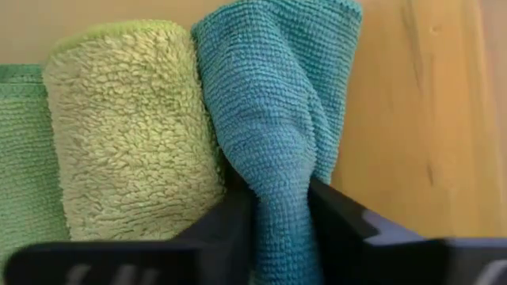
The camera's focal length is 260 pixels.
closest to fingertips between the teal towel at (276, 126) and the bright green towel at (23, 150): teal towel
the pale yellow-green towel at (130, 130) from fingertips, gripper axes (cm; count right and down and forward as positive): (-5.4, -2.9, -1.1)
